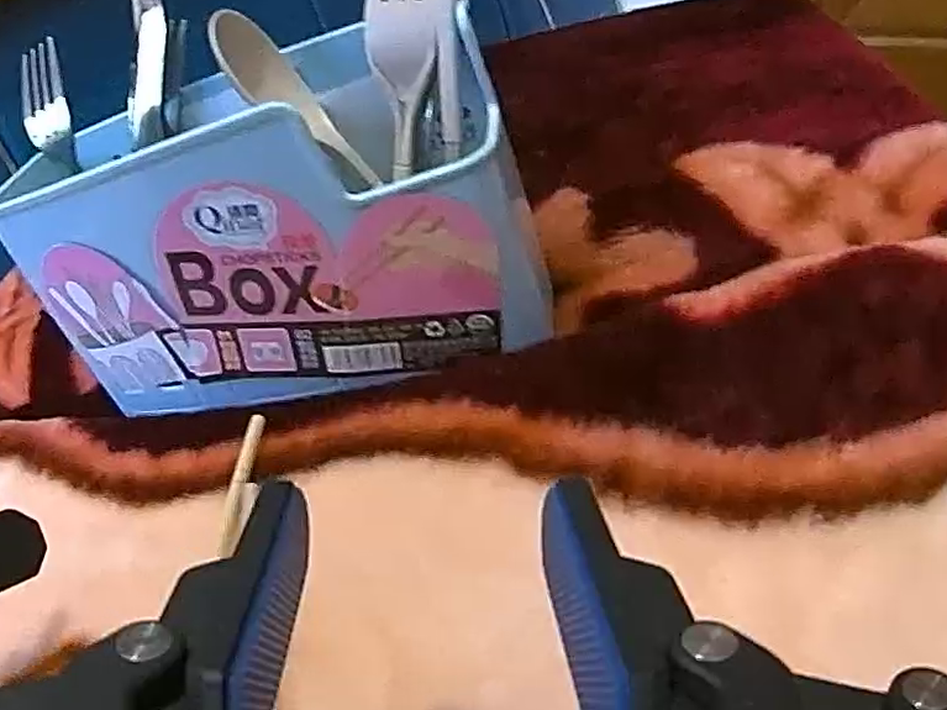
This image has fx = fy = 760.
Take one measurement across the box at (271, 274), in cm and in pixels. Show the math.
True span ≈ 12.3 cm
Edges: (215, 76), (306, 395)
Span in the image = √((306 − 215)² + (395 − 76)²) = 332 px
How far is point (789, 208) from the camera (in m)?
0.260
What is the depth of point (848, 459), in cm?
16.6
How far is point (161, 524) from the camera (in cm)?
23.6
